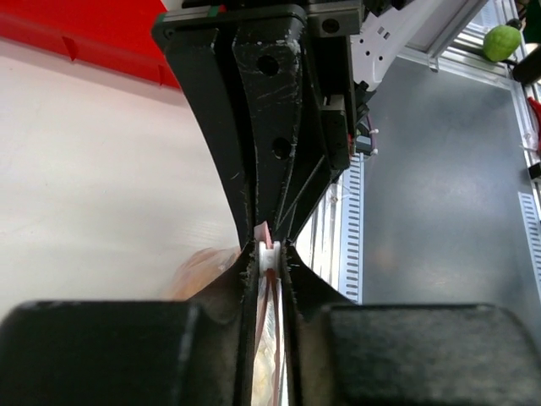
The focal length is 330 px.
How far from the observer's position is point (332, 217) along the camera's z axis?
54.1cm

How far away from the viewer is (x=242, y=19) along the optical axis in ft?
0.396

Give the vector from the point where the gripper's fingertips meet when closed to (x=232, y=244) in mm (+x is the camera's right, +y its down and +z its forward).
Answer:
(-60, 39, 341)

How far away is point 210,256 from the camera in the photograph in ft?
1.550

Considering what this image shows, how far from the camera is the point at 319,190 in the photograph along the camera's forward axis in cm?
19.4

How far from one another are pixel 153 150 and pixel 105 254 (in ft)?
0.565

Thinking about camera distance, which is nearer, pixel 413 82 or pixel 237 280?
pixel 237 280

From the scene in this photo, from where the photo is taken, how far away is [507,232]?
615 mm

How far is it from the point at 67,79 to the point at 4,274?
1.036 ft

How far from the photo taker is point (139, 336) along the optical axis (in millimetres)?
32

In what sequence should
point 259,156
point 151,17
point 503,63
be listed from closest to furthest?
point 259,156
point 151,17
point 503,63

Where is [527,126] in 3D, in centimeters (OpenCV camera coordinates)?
(58.0, -18.0, 74.5)

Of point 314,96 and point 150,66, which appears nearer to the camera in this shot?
point 314,96

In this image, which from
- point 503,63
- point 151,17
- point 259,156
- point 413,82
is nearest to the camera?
point 259,156

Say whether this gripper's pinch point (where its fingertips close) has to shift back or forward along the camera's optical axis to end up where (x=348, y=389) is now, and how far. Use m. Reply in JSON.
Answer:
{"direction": "back", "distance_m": 0.112}

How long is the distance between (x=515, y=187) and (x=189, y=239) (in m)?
0.645

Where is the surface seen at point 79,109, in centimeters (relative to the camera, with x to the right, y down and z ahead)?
(-30.6, -15.1, 51.6)

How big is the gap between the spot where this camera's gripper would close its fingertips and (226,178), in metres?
0.040

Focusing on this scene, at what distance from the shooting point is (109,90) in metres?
0.541

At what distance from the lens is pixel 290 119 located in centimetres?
13.7

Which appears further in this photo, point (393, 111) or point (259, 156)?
point (393, 111)

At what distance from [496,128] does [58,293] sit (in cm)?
86.6

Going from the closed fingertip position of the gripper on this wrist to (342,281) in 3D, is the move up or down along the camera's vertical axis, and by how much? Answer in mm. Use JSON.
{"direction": "down", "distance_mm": 98}

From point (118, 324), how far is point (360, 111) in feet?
1.640

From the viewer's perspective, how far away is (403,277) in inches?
20.88

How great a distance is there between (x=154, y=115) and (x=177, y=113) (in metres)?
0.038

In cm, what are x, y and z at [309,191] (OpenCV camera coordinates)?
(2.1, -0.8, 19.3)
